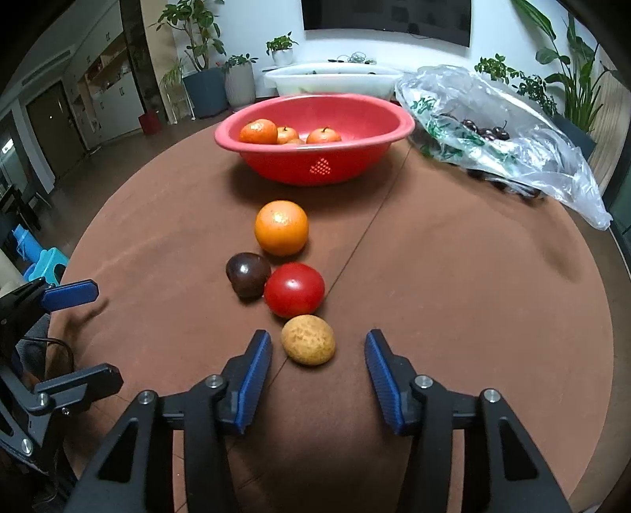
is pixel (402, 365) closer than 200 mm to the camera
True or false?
True.
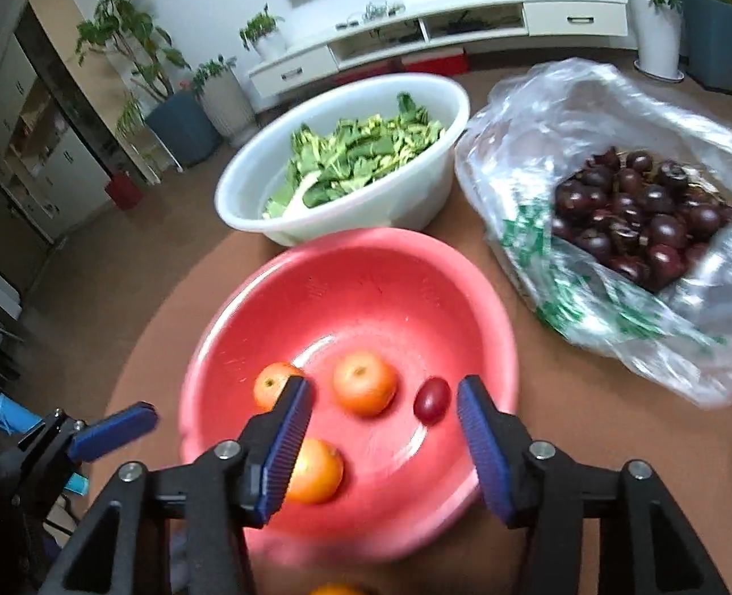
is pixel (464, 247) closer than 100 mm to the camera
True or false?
False.
